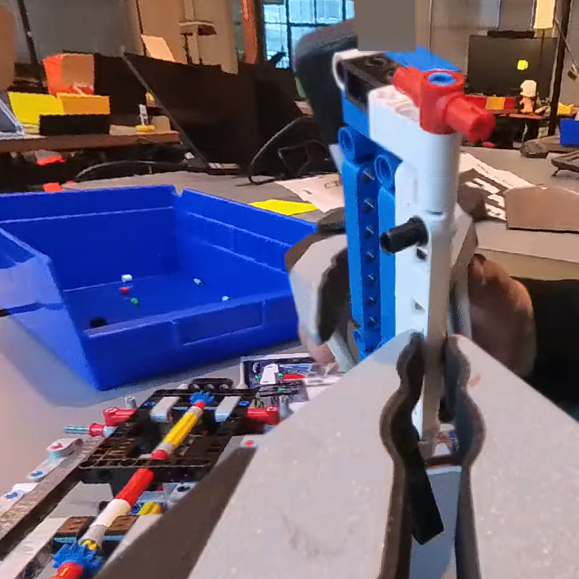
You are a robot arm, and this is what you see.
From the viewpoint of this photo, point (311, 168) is 111.9 cm away.
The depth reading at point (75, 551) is 20.1 cm.
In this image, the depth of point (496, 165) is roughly 123.2 cm.
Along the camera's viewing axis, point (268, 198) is 80.8 cm out.
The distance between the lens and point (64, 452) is 27.7 cm.
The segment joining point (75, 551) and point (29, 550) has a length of 1.4 cm.
